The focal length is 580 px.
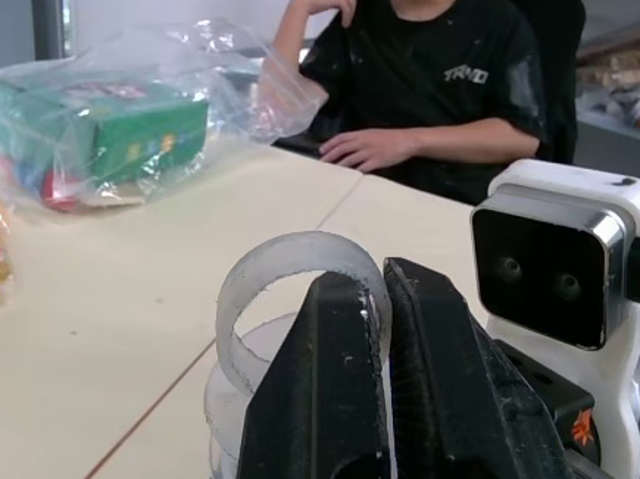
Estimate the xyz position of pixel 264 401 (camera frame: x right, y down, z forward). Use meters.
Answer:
(-0.007, 0.019, 0.069)

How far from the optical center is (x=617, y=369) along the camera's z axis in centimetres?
15.7

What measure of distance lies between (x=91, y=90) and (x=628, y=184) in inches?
19.08

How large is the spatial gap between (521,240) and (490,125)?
2.932 ft

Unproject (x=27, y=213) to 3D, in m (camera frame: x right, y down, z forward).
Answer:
(-0.247, -0.022, 0.489)

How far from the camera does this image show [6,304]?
1.267 ft

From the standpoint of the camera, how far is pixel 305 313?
80 millimetres

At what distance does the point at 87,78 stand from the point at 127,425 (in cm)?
36.5

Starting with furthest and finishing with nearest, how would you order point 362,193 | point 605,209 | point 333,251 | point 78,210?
point 362,193, point 78,210, point 605,209, point 333,251

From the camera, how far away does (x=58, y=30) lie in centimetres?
77.9

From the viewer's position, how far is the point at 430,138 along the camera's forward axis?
96.7 cm

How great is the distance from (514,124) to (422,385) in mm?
1003

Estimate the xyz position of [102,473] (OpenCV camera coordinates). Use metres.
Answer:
(-0.108, 0.117, 0.288)

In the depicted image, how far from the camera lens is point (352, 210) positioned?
2.008 feet

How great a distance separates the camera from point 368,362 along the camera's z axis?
0.07m

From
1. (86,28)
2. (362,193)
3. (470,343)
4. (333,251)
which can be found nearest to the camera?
(470,343)

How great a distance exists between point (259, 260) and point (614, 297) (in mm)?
96

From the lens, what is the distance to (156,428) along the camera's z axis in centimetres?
31.9

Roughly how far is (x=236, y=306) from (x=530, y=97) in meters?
0.99

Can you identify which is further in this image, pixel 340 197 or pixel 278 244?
pixel 340 197

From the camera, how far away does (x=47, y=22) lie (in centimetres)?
76.6

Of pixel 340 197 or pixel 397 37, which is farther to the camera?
pixel 397 37

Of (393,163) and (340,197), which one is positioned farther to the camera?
(393,163)
